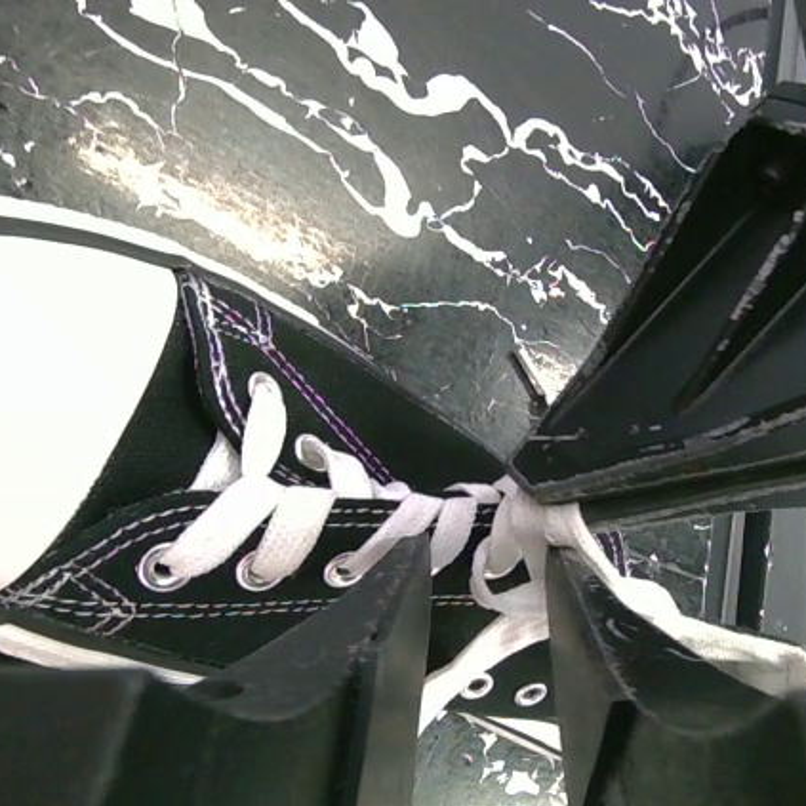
the shoe near (149, 471) lateral offset:
0.061 m left
